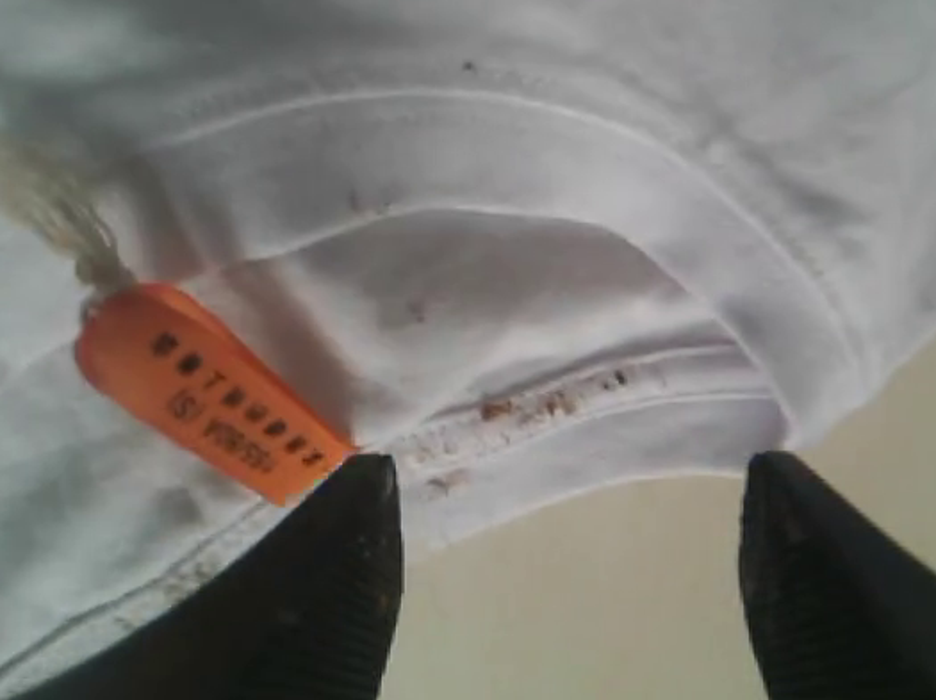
Gripper needs to go left or right to reach the orange tag @ column 152, row 348? Answer in JSON.
=> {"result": "left"}
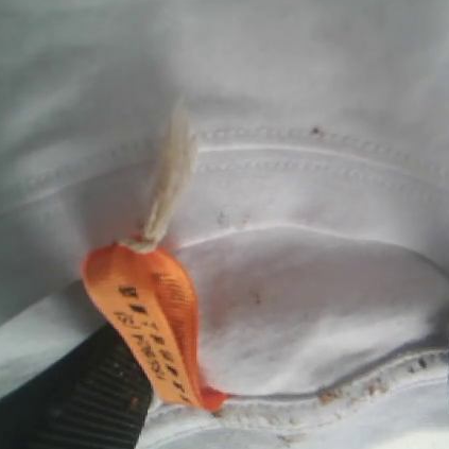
Gripper needs to go left or right to reach the orange tag @ column 143, row 293? Answer in JSON.
=> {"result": "left"}
